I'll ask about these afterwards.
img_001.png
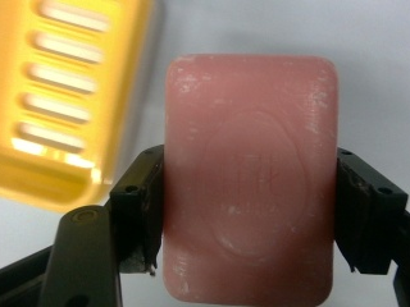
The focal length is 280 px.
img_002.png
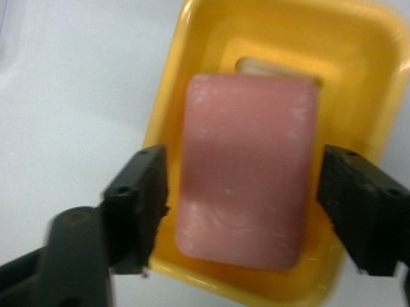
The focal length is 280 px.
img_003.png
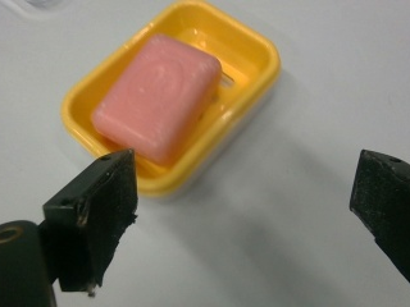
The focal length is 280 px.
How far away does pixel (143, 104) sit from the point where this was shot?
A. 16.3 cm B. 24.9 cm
A. 16.3 cm
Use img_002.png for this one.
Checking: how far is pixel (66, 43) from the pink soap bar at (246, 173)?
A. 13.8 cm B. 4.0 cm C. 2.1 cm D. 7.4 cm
A. 13.8 cm
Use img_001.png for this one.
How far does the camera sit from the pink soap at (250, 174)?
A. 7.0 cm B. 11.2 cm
A. 7.0 cm
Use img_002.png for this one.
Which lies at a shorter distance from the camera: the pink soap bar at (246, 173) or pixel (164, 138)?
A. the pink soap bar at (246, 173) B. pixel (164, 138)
A. the pink soap bar at (246, 173)
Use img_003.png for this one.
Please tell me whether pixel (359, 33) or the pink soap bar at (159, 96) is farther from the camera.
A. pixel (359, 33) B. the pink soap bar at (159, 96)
A. pixel (359, 33)
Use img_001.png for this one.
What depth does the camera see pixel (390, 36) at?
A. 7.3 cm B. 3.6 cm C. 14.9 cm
C. 14.9 cm
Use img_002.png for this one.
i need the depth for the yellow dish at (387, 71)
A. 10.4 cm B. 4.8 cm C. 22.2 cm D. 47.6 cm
A. 10.4 cm
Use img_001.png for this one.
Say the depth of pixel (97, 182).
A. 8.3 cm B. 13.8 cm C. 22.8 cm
B. 13.8 cm
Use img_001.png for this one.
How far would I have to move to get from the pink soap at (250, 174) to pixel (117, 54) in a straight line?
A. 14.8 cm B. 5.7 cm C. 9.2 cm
C. 9.2 cm
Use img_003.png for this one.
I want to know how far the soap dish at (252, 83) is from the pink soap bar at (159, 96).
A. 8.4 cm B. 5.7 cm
B. 5.7 cm
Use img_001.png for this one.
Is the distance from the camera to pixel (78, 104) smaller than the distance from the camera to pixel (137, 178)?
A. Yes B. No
B. No
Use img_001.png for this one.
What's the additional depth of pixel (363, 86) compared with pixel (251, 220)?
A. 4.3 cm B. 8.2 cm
B. 8.2 cm
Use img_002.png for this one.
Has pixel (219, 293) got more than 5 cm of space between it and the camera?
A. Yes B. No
A. Yes
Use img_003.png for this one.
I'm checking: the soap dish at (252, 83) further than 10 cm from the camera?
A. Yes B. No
A. Yes
